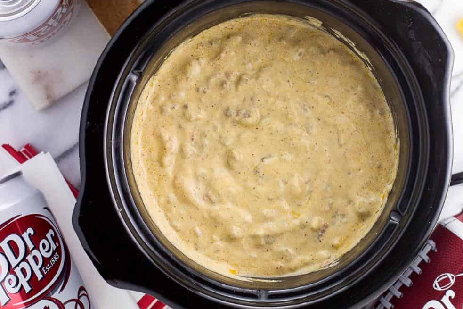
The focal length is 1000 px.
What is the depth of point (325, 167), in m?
0.56
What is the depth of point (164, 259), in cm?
54.4
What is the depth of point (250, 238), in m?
0.57
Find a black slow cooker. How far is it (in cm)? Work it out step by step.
Location: (361, 30)
Endpoints: (92, 257), (439, 30)
Size in pixels = sqrt((439 - 92)^2 + (257 - 30)^2) = 415 px
Real size ≈ 22.4 cm
Depth = focal length * real size / size in pixels = 1000 * 22.4 / 415 = 54.0 cm
